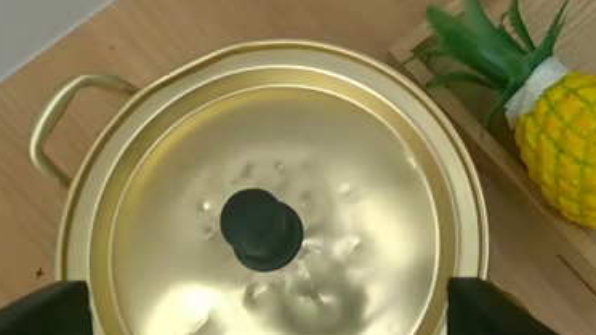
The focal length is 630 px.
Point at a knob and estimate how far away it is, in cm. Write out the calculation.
Pixel: (261, 228)
Edge pixels: (235, 255), (286, 204)
Span in pixels = sqrt((286 - 235)^2 + (255 - 204)^2) = 72 px
Real span: about 2.5 cm
Distance from the camera = focal length * real span / span in pixels = 630 * 2.5 / 72 = 21.9 cm
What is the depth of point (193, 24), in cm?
36.7
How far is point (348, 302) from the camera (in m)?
0.232
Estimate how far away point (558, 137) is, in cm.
26.0
